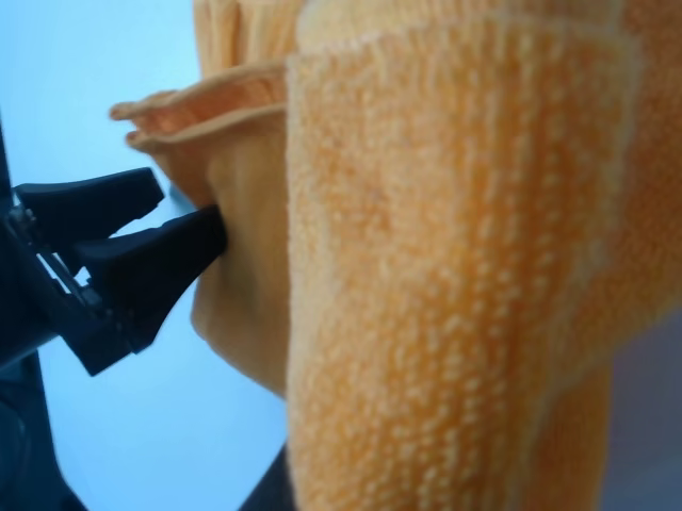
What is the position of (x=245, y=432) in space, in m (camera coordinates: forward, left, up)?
(0.350, 0.053, -0.094)

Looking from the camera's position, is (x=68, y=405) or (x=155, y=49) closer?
(x=155, y=49)

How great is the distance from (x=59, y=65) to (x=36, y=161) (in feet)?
0.351

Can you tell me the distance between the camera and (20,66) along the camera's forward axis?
0.475 m

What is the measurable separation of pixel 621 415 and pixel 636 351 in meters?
0.020

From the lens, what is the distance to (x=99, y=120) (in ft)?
1.297

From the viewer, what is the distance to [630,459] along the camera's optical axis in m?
0.178

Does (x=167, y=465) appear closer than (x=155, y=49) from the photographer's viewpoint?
No

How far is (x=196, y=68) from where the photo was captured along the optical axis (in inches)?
11.81

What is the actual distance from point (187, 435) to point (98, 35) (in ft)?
0.801

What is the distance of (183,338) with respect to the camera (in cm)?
38.1

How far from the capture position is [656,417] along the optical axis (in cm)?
17.1

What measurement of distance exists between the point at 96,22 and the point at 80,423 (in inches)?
14.40

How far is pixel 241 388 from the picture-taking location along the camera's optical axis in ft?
1.123

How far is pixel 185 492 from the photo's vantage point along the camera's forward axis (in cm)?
43.5

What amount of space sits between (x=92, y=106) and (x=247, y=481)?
24.1cm

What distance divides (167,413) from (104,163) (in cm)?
16.5

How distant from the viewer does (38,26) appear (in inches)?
16.98

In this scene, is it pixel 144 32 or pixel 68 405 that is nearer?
pixel 144 32

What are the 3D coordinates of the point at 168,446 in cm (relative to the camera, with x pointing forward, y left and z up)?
(43.8, 11.7, -12.7)

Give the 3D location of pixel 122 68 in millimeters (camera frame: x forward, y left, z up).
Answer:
(357, 121, 103)
